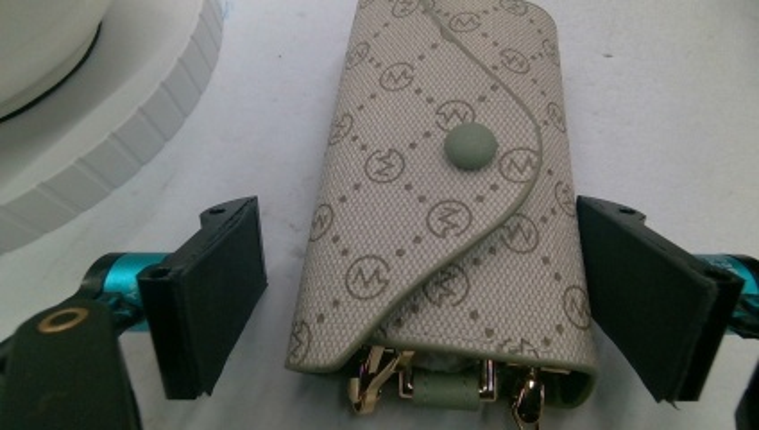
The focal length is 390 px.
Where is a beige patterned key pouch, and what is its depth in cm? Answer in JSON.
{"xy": [444, 296], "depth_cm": 7.0}
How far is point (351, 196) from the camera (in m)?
0.08
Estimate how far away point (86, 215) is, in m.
0.11
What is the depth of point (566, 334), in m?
0.07
